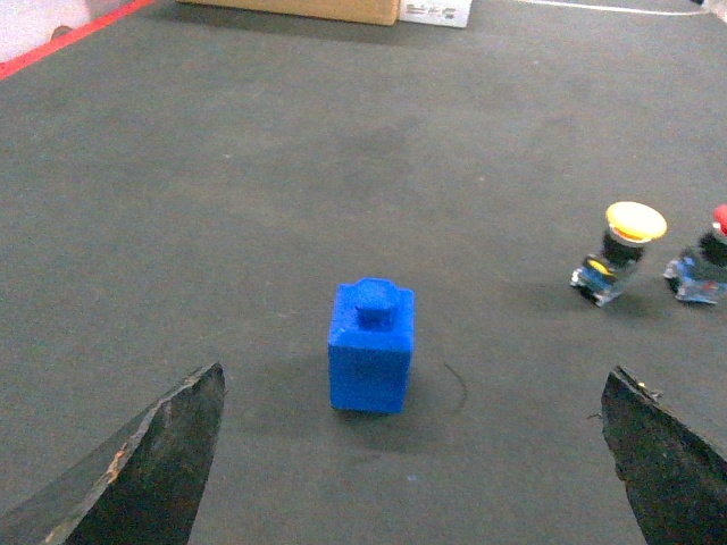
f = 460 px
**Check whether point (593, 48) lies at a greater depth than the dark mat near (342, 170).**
Yes

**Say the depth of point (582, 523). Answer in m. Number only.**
0.25

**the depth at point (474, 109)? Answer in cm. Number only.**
65

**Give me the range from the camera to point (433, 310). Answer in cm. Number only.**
36

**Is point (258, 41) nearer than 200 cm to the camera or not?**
Yes

